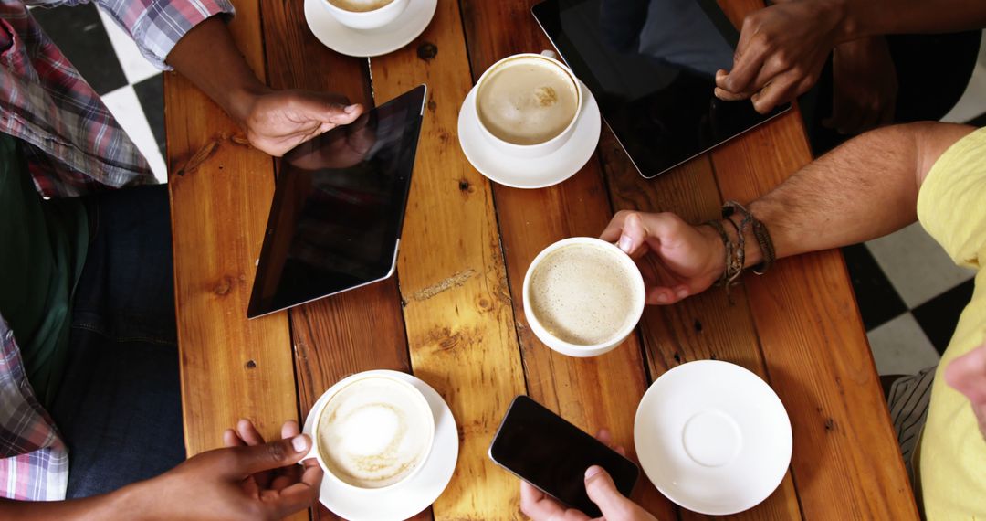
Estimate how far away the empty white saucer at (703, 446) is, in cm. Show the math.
Opposite edges: (633, 438), (793, 438)
Real size: about 21.1 cm
Size in pixels = 793 - 633 = 160 px
Focal length: about 680 px
Distance = focal length * real size / size in pixels = 680 * 21.1 / 160 = 89.7 cm
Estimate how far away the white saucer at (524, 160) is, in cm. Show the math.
Opposite edges: (457, 133), (600, 133)
Real size: about 21.5 cm
Size in pixels = 600 - 457 = 143 px
Distance = focal length * real size / size in pixels = 680 * 21.5 / 143 = 102.2 cm
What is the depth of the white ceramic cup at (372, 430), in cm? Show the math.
Opposite edges: (312, 428), (435, 428)
Real size: about 16.0 cm
Size in pixels = 435 - 312 = 123 px
Distance = focal length * real size / size in pixels = 680 * 16.0 / 123 = 88.5 cm
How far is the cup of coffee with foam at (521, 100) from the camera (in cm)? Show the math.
Opposite edges: (474, 100), (581, 100)
Real size: about 15.6 cm
Size in pixels = 581 - 474 = 107 px
Distance = focal length * real size / size in pixels = 680 * 15.6 / 107 = 99.1 cm
